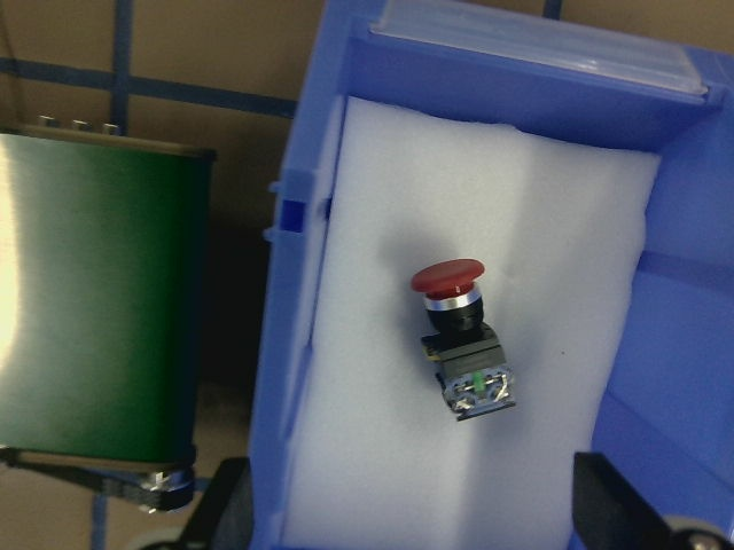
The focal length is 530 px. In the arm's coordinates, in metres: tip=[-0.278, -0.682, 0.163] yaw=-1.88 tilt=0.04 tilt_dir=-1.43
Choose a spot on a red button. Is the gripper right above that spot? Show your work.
Red button: pixel (444, 280)
Going straight down, the gripper lands at: (382, 355)
Offset right in the image ≈ 0.030 m
Offset up in the image ≈ 0.044 m
Image right, in the arm's axes = (cos(yaw), sin(yaw)) = (cos(-1.88), sin(-1.88)) = (-0.304, -0.953)
Image up, in the arm's axes = (-sin(yaw), cos(yaw)) = (0.953, -0.304)
Move = offset right × image right + offset up × image up = 0.030 × (-0.304, -0.953) + 0.044 × (0.953, -0.304) = (0.033, -0.042) m
New position = tip + move = (-0.278, -0.682) + (0.033, -0.042) = (-0.245, -0.724) m
Distance to move = √(0.033² + (-0.042)²) = 0.053 m
Lined up (within 0.02 m)? 0.053 ≥ 0.02, so no
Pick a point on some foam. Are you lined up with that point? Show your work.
Foam: pixel (391, 474)
Going straight down, the gripper lands at: (382, 355)
Offset right in the image ≈ 0.004 m
Offset up in the image ≈ -0.072 m
Image right, in the arm's axes = (cos(yaw), sin(yaw)) = (cos(-1.88), sin(-1.88)) = (-0.304, -0.953)
Image up, in the arm's axes = (-sin(yaw), cos(yaw)) = (0.953, -0.304)
Move = offset right × image right + offset up × image up = 0.004 × (-0.304, -0.953) + (-0.072) × (0.953, -0.304) = (-0.070, 0.018) m
New position = tip + move = (-0.278, -0.682) + (-0.070, 0.018) = (-0.348, -0.664) m
Distance to move = √((-0.070)² + 0.018²) = 0.072 m
Lined up (within 0.02 m)? 0.072 ≥ 0.02, so no
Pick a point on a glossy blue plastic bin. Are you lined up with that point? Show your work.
Glossy blue plastic bin: pixel (562, 80)
Going straight down, the gripper lands at: (382, 355)
Offset right in the image ≈ 0.084 m
Offset up in the image ≈ 0.136 m
Image right, in the arm's axes = (cos(yaw), sin(yaw)) = (cos(-1.88), sin(-1.88)) = (-0.304, -0.953)
Image up, in the arm's axes = (-sin(yaw), cos(yaw)) = (0.953, -0.304)
Move = offset right × image right + offset up × image up = 0.084 × (-0.304, -0.953) + 0.136 × (0.953, -0.304) = (0.104, -0.121) m
New position = tip + move = (-0.278, -0.682) + (0.104, -0.121) = (-0.174, -0.803) m
Distance to move = √(0.104² + (-0.121)²) = 0.160 m
Lined up (within 0.02 m)? 0.160 ≥ 0.02, so no
